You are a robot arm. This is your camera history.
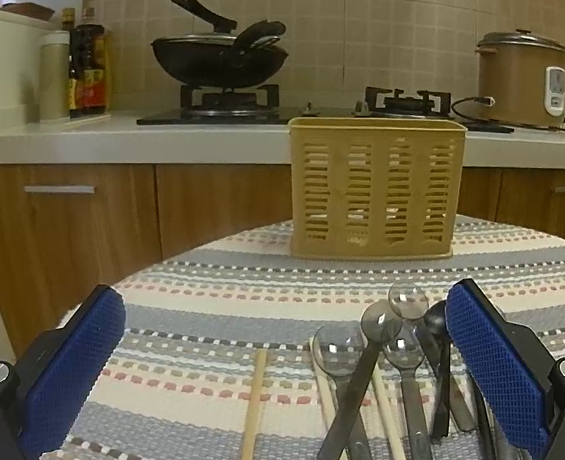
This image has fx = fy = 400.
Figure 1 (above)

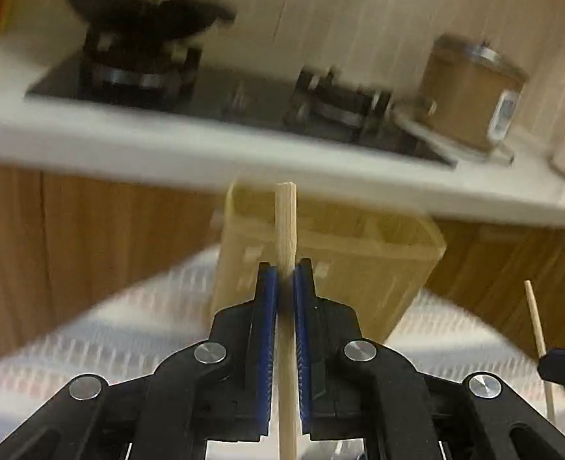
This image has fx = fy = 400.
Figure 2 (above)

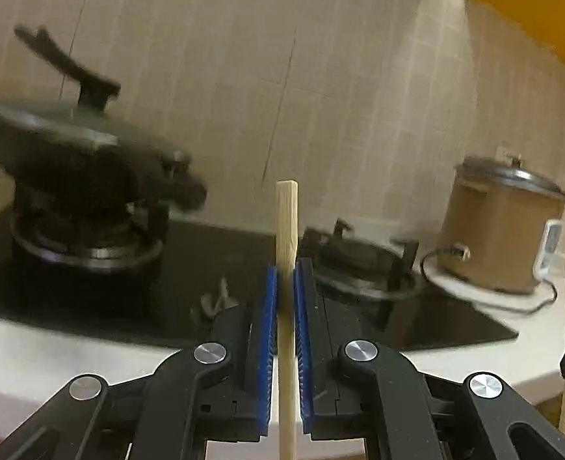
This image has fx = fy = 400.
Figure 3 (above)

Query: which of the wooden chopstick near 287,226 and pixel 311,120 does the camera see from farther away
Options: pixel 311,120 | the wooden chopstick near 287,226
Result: pixel 311,120
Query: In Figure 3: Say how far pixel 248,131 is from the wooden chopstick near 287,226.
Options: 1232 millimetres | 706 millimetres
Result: 706 millimetres
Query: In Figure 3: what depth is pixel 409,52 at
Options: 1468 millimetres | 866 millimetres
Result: 866 millimetres
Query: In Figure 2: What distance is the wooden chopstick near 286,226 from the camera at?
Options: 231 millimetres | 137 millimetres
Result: 137 millimetres
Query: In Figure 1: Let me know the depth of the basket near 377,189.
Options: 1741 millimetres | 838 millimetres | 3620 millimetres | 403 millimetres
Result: 403 millimetres
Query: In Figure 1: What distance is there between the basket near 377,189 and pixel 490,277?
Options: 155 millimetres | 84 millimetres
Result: 155 millimetres
